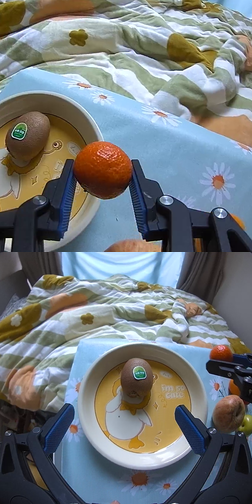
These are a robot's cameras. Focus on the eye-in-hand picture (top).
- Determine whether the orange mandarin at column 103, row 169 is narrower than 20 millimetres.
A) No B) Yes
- A
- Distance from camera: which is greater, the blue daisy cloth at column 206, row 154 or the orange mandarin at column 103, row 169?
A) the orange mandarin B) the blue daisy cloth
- B
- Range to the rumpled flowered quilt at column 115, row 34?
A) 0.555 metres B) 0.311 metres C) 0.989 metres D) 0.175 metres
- A
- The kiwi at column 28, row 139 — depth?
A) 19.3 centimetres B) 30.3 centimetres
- A
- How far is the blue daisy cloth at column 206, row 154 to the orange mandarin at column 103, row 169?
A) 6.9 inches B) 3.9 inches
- A
